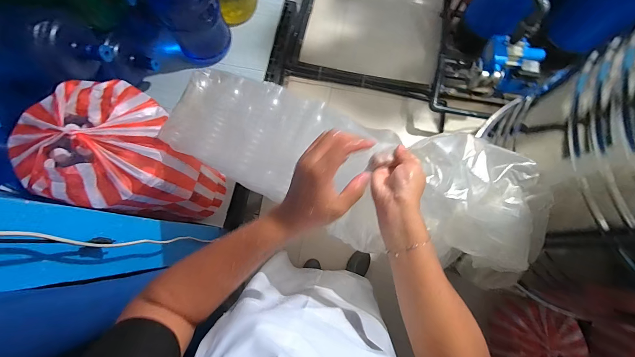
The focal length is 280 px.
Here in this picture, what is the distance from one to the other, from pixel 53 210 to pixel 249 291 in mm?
347

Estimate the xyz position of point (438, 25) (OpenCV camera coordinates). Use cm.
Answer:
(69.2, -88.0, 163.6)

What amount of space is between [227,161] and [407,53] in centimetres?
138.3

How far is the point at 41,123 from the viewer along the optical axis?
2.105 feet

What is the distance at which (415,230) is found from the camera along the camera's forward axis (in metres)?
0.36

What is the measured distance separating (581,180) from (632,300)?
32.54 inches

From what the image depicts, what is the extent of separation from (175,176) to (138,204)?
0.393ft

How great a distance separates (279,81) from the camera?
1.56 m

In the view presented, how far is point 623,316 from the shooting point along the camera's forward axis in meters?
1.06

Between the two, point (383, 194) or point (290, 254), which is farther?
point (290, 254)

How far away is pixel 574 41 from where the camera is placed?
1149mm

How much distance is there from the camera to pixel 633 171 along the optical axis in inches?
19.32

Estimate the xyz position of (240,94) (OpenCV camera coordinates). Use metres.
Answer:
(-0.176, -0.190, 0.649)

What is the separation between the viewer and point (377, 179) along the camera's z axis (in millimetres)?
409

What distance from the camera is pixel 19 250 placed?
0.42 m

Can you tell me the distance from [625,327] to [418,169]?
131.9 cm

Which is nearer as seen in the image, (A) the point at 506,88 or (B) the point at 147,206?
(B) the point at 147,206

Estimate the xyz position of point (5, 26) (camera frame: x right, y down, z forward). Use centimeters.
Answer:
(-120.5, -58.9, 110.1)

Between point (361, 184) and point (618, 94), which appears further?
point (618, 94)

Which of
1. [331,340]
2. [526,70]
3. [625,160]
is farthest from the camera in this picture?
[526,70]

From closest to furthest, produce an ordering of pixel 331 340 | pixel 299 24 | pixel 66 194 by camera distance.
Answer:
1. pixel 331 340
2. pixel 66 194
3. pixel 299 24

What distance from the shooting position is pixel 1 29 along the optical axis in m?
1.09

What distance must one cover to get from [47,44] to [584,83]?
1.54m
